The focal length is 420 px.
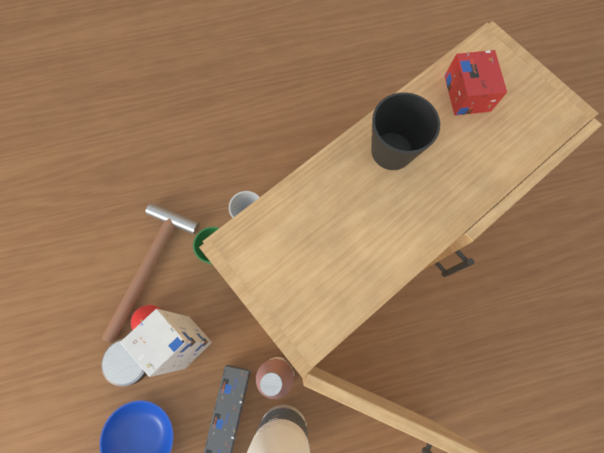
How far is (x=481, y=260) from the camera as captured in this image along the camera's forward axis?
0.860 m

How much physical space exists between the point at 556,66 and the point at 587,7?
20.2 cm

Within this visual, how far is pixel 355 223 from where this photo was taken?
20.71 inches

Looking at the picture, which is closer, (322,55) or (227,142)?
(227,142)

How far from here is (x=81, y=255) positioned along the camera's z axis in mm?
854

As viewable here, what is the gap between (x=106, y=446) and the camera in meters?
0.736

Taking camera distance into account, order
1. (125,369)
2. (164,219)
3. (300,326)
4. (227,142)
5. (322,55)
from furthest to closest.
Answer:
1. (322,55)
2. (227,142)
3. (164,219)
4. (125,369)
5. (300,326)

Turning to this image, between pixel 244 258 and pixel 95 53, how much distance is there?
776 millimetres

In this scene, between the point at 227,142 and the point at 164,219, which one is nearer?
the point at 164,219

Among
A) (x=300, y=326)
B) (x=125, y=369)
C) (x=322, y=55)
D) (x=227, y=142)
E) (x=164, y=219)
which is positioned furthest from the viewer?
(x=322, y=55)

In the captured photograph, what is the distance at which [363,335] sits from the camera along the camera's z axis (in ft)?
2.680

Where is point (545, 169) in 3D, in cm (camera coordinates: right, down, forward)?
(32.2, -7.5, 54.9)

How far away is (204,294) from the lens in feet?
2.740

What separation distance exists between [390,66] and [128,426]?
3.087 ft

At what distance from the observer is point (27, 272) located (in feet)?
2.765

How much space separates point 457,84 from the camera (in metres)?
0.549

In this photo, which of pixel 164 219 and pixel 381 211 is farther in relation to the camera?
pixel 164 219

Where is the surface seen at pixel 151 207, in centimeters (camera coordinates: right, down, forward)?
(-31.0, -4.0, 85.6)

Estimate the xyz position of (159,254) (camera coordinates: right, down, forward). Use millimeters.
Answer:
(-287, 56, 840)

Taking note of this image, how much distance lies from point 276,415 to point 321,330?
0.260 m

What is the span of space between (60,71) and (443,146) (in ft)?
2.947

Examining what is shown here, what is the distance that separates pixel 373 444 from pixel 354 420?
0.053 metres

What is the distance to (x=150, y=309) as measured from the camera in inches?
30.64
